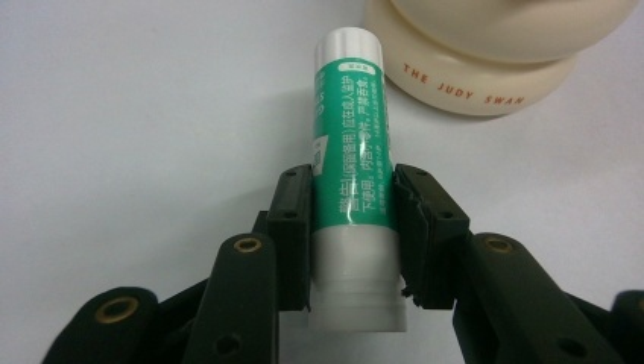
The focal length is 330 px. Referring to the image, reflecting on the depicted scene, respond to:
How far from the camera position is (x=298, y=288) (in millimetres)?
75

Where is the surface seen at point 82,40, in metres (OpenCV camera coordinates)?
(-0.123, -0.074, 0.169)

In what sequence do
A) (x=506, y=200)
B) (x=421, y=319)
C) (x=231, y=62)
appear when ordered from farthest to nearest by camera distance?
(x=231, y=62) → (x=506, y=200) → (x=421, y=319)

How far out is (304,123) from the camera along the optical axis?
15.3cm

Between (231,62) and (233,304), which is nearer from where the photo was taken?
(233,304)

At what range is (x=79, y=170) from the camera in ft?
0.451

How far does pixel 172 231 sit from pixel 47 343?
52mm

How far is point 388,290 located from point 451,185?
78mm

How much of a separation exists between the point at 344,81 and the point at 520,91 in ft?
0.281

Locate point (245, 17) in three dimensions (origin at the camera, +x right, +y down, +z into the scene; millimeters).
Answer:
(-42, -91, 181)

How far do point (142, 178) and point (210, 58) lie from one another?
0.233 feet

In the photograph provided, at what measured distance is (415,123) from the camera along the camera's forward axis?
0.156 metres

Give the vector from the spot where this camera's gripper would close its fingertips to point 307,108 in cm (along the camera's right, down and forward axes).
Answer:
(-1.7, -4.3, 4.3)

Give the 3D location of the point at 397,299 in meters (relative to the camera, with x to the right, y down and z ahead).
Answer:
(0.018, 0.029, 0.080)

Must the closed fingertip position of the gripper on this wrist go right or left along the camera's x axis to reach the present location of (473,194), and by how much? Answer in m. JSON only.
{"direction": "right", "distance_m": 0.055}

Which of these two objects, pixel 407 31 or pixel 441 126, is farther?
pixel 441 126

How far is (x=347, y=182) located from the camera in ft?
0.284

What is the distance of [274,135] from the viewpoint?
0.490 feet

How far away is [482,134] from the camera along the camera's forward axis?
15.5 cm

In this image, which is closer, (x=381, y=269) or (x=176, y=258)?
(x=381, y=269)

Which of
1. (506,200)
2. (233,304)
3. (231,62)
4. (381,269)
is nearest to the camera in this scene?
(233,304)

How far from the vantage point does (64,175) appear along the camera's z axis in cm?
13.6

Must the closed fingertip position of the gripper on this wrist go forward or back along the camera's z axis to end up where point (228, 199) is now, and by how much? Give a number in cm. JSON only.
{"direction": "forward", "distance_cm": 2.2}

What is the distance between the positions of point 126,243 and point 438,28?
0.469 feet

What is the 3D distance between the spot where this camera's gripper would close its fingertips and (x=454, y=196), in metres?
0.054

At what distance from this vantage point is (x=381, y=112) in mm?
96

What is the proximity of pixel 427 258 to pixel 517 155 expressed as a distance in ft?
0.354
